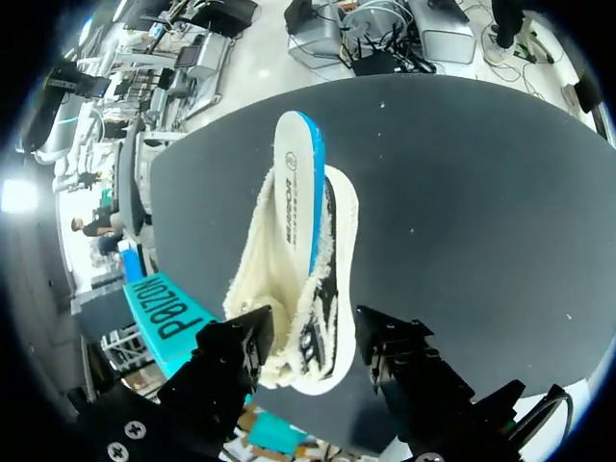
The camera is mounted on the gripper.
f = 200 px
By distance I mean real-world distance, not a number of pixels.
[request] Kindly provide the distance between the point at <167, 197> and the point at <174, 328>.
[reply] 30.3 centimetres
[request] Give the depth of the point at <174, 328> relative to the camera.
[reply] 30.1 centimetres
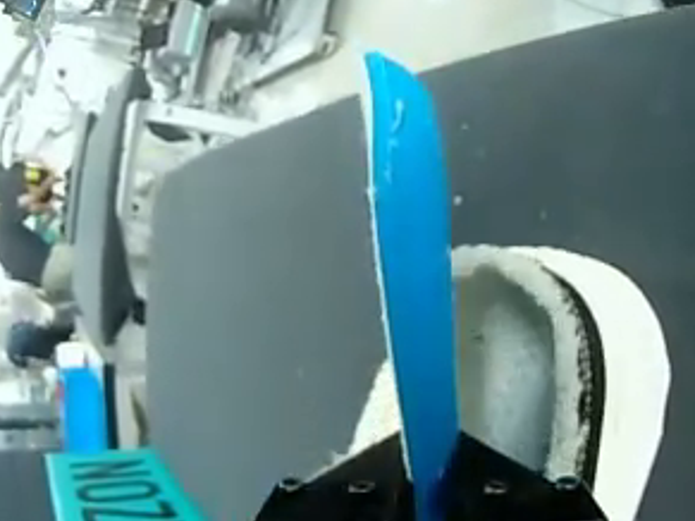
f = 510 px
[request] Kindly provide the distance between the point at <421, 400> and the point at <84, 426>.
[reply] 149.1 centimetres
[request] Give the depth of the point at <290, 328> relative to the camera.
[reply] 32.0 centimetres
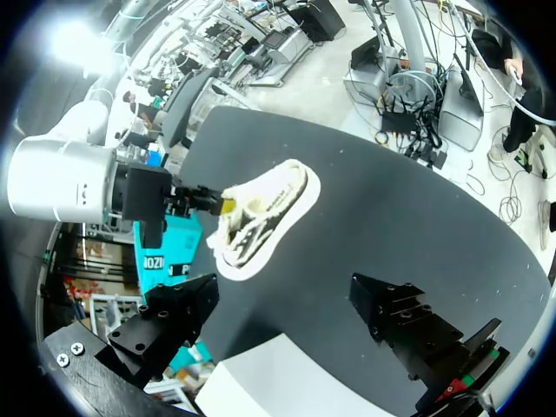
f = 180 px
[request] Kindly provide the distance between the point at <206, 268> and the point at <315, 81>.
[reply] 163.1 centimetres
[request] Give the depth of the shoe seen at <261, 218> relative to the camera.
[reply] 24.5 centimetres
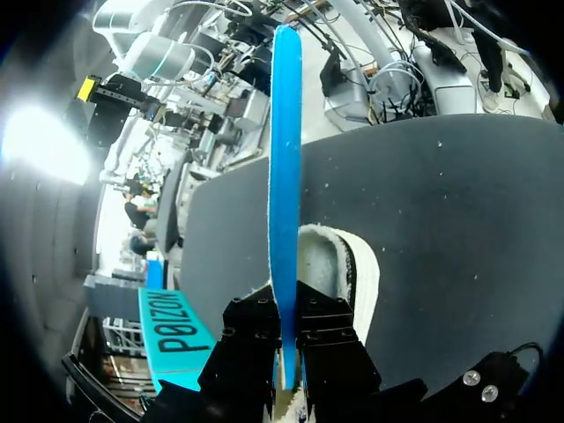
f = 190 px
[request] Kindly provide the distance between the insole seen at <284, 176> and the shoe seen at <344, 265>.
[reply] 7.4 centimetres
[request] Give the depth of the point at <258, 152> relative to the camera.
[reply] 171.4 centimetres
